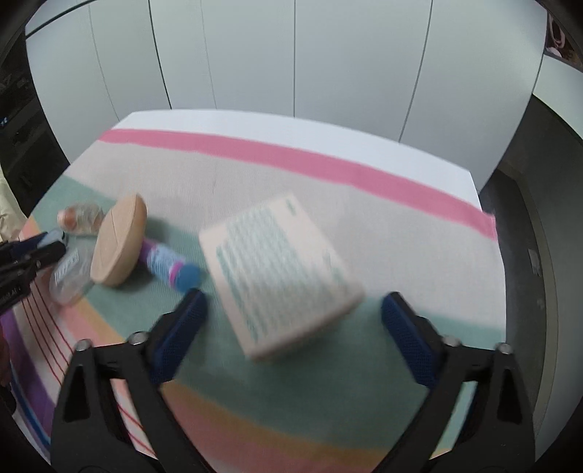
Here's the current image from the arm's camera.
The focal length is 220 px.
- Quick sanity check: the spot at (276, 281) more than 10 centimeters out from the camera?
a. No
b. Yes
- a
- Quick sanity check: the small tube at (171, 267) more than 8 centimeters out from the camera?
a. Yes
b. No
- a
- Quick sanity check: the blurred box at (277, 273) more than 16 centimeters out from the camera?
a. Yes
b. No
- b
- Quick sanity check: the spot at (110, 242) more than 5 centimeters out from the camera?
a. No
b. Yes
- b
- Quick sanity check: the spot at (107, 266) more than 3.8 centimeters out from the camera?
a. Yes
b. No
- a
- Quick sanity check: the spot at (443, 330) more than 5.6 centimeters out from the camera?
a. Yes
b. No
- a
